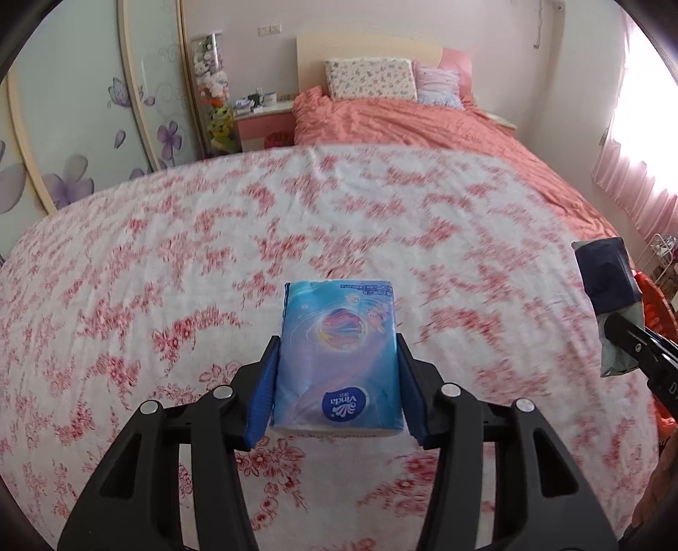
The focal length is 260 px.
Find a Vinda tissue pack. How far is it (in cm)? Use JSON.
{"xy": [337, 352], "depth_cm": 10.3}
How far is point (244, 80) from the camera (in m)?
1.550
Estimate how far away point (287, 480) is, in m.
0.103
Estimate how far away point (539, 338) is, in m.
0.153
